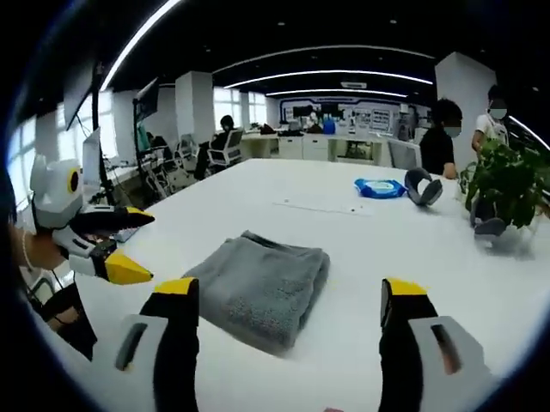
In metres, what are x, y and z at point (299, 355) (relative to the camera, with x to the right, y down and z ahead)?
(0.018, 0.187, 0.158)

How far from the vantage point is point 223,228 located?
0.429 m

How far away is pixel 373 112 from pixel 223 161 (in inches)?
211.60

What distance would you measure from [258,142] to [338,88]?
12.956 feet

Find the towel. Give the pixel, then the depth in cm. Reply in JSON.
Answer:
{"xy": [258, 285], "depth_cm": 23.3}

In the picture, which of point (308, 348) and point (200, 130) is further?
point (200, 130)

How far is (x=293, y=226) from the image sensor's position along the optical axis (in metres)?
0.431

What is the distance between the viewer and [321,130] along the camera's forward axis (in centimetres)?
340.8

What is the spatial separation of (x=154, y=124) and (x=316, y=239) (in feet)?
15.657

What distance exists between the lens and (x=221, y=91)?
4.887 meters

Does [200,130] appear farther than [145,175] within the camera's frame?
Yes

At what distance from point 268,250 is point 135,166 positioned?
233.6 centimetres

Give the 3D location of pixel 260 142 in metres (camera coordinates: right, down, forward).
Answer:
(-0.517, -1.288, 3.828)

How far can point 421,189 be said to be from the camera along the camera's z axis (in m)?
0.618

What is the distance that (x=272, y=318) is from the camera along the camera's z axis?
182 mm

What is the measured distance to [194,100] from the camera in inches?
138.82

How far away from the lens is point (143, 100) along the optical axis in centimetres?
118.2

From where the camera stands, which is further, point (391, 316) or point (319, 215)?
point (319, 215)
